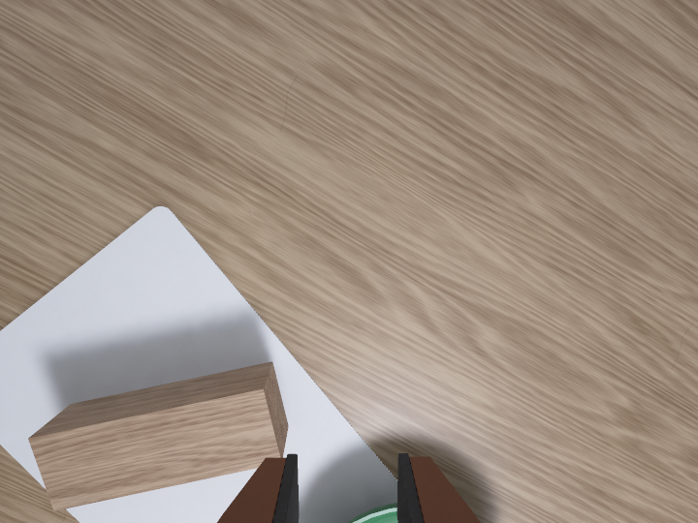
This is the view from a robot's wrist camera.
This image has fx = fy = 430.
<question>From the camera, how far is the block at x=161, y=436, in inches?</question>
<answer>11.3 inches</answer>
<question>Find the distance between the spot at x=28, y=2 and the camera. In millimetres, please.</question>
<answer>287 millimetres</answer>
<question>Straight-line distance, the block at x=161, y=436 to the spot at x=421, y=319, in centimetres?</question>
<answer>20.1 centimetres</answer>
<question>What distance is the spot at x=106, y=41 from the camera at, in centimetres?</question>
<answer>29.3 centimetres</answer>
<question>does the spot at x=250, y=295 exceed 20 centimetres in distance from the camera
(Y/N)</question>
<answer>Y</answer>
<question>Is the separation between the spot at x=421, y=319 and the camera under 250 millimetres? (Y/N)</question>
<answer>N</answer>
